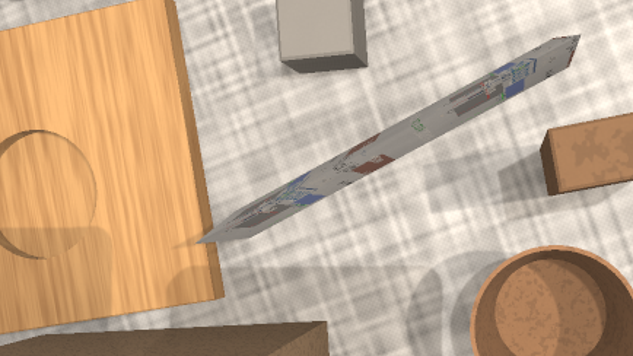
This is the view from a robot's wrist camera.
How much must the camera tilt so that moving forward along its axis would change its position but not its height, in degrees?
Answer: Approx. 77 deg
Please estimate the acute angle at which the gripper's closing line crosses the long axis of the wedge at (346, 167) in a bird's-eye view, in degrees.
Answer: Approx. 29 deg
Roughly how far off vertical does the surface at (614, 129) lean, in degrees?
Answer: Approx. 90 deg
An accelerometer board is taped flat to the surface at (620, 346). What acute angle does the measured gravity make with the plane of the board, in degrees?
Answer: Approx. 7 deg
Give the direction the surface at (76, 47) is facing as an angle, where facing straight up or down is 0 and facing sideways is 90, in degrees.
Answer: Approx. 0 deg
